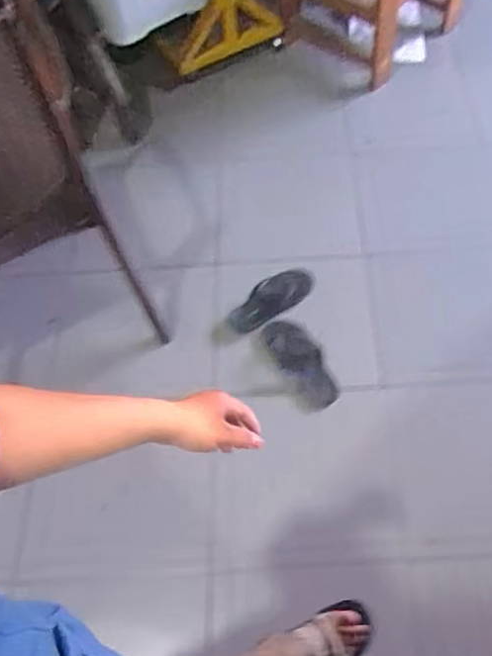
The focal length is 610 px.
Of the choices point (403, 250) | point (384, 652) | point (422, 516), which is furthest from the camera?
point (403, 250)

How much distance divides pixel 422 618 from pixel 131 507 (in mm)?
633

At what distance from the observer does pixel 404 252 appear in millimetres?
1712

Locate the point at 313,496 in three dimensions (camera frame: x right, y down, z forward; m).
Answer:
(0.147, 0.368, 1.294)

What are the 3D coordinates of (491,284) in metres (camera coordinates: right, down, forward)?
(0.719, -0.126, 1.727)

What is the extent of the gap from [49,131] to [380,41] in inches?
53.69

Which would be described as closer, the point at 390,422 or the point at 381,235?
the point at 390,422

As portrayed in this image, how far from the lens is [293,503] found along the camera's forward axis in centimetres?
128.6

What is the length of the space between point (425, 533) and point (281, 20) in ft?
5.64

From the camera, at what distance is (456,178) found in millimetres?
1770

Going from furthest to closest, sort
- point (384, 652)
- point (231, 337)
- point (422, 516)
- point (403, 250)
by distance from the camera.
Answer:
point (403, 250)
point (231, 337)
point (422, 516)
point (384, 652)

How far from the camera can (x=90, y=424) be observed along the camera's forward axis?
0.50 m

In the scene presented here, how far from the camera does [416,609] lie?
3.815 feet

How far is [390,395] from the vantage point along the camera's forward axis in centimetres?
139.3

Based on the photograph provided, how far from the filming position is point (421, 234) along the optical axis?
1.70 metres

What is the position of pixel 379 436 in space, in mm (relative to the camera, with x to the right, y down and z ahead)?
(304, 249, 1344)

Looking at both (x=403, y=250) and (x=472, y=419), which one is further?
(x=403, y=250)

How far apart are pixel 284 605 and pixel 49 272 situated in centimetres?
102.7

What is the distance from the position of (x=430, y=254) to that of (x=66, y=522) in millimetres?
1174

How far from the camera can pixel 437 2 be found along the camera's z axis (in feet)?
6.69

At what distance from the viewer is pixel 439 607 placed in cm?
115.4

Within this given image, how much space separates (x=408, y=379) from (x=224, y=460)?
49.6cm

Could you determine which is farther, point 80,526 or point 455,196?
point 455,196
